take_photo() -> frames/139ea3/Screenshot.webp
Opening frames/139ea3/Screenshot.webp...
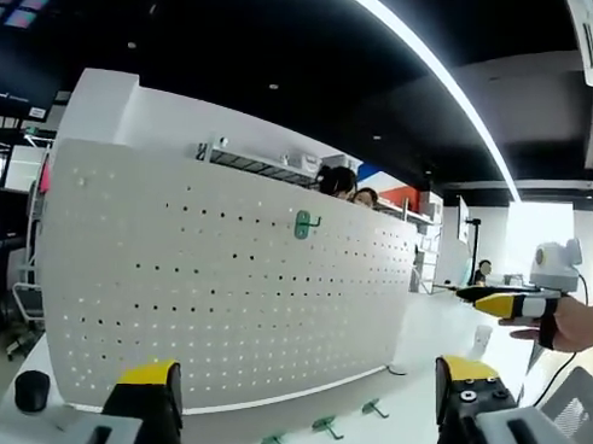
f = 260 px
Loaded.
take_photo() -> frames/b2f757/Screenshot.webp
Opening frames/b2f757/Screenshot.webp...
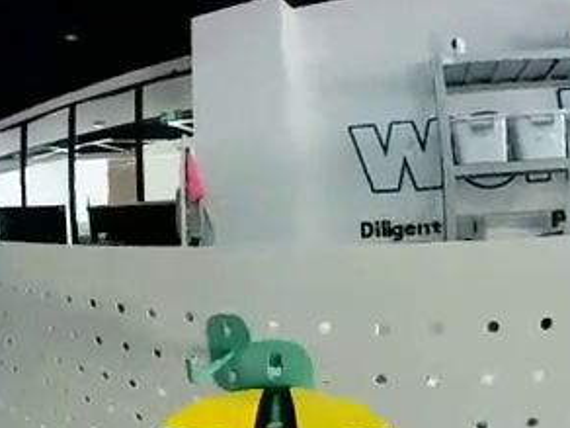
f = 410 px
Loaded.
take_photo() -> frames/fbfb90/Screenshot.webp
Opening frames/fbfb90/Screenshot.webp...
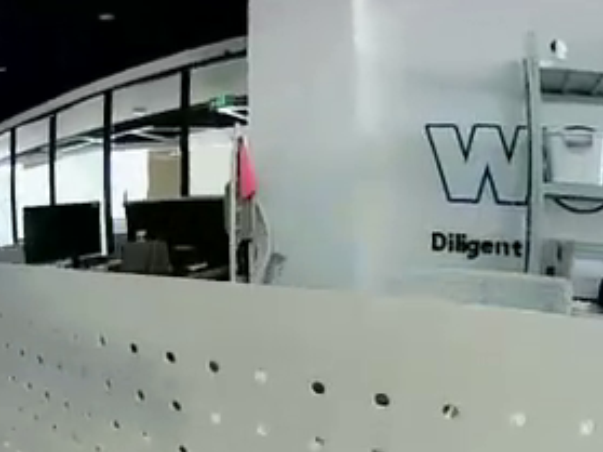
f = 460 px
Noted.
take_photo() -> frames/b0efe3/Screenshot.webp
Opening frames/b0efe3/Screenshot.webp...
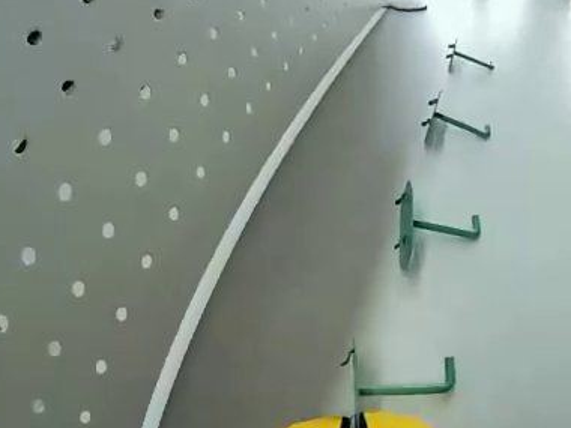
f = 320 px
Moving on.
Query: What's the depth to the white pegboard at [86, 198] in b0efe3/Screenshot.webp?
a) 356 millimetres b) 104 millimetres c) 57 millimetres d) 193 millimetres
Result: b
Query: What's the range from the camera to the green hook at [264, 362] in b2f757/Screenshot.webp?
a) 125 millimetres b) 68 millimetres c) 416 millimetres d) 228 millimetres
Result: a
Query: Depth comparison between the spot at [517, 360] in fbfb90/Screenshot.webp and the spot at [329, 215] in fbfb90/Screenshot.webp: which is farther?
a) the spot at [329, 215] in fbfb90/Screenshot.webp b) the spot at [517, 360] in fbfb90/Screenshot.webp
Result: a
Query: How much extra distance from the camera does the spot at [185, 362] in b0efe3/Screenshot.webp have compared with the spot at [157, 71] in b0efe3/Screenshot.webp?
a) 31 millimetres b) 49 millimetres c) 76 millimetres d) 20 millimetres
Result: a
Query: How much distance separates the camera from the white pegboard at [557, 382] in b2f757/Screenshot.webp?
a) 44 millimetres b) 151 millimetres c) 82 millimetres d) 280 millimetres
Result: b
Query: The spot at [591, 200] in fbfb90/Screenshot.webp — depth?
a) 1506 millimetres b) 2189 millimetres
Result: b
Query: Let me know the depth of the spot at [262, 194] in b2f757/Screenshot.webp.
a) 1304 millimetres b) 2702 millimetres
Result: b
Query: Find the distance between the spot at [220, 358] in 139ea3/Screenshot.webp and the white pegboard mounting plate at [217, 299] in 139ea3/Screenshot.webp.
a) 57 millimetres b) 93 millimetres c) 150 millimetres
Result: b
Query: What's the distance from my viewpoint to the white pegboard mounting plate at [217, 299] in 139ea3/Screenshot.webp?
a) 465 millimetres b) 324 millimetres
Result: b
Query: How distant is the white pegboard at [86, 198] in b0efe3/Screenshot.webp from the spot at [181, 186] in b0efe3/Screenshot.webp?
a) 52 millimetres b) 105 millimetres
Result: a
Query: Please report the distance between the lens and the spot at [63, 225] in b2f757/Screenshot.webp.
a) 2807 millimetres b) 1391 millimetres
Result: a
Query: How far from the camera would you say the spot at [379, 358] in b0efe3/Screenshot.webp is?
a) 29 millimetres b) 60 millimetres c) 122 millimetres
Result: c
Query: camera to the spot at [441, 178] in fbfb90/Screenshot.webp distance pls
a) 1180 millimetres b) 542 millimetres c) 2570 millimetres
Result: c
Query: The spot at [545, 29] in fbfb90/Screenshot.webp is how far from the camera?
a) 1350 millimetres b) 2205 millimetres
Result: b
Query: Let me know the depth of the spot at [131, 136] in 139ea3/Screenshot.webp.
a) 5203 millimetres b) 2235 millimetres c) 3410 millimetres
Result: b
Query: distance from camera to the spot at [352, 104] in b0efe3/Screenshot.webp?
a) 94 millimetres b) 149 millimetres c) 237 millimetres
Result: c
